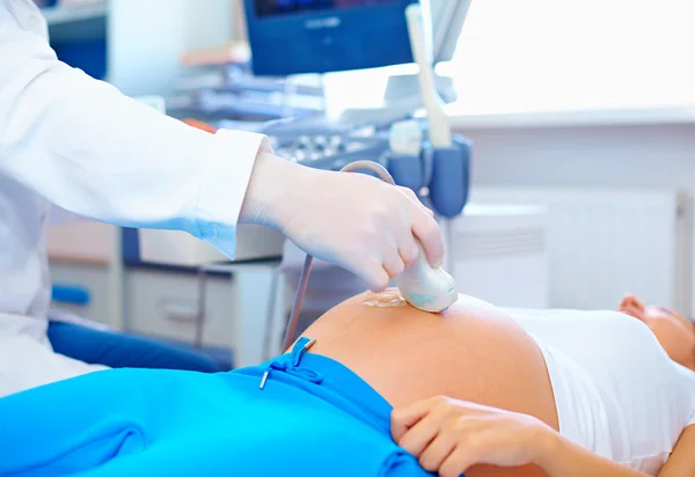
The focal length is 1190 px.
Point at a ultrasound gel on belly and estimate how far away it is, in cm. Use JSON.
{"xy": [385, 299], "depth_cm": 119.0}
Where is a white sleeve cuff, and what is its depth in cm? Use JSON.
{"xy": [227, 186], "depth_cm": 103.5}
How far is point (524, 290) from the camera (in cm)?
183.2
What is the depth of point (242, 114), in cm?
230.6
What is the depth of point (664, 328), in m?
1.525
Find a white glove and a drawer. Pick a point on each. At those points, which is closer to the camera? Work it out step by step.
White glove: pixel (343, 218), depth ≈ 102.7 cm
Drawer: pixel (178, 307), depth ≈ 246.5 cm
Depths: 102.7 < 246.5
Closer: white glove
